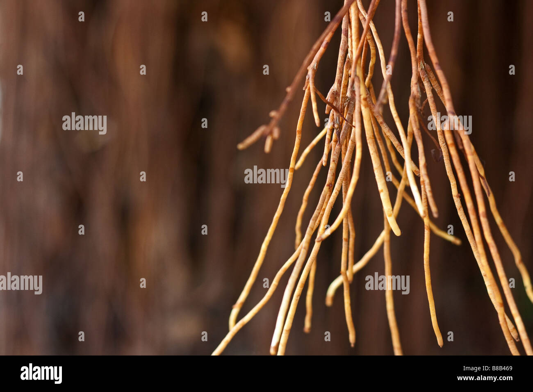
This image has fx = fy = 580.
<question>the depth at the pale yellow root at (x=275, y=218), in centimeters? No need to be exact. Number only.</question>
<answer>32</answer>
